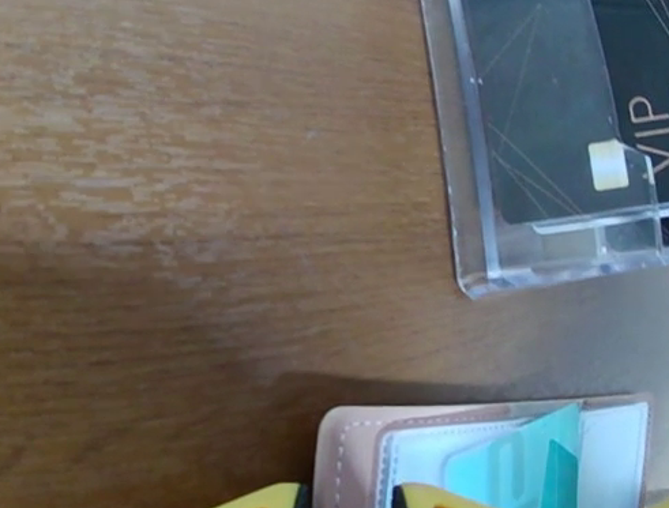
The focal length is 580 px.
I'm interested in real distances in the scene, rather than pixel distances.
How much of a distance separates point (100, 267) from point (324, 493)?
5.4 cm

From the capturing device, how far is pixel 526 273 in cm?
12.2

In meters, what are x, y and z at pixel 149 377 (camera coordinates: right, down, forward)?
(-0.028, 0.019, 0.083)

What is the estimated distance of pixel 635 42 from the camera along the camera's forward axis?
0.108m

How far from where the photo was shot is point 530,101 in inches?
4.70

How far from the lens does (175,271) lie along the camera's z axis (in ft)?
0.287

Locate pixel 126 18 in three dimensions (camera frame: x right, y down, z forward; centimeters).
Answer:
(-3.5, -3.8, 8.5)

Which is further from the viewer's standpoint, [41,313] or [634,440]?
[634,440]

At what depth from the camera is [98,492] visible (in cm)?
7.6

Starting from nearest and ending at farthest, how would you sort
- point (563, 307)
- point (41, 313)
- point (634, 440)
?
point (41, 313)
point (563, 307)
point (634, 440)

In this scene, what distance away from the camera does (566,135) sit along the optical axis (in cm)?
11.6

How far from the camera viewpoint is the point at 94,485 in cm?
7.5

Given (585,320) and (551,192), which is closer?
(551,192)

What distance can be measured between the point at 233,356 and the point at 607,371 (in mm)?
129

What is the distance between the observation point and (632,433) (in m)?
0.173

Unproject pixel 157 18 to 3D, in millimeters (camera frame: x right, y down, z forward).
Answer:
(-31, -39, 88)

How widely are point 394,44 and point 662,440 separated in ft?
0.622

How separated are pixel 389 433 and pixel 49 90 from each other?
83 mm

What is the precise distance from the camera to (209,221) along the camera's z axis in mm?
92

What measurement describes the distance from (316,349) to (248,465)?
2.4 cm

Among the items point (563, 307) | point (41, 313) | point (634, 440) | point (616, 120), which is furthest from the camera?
point (634, 440)

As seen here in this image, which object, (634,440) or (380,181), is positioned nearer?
(380,181)
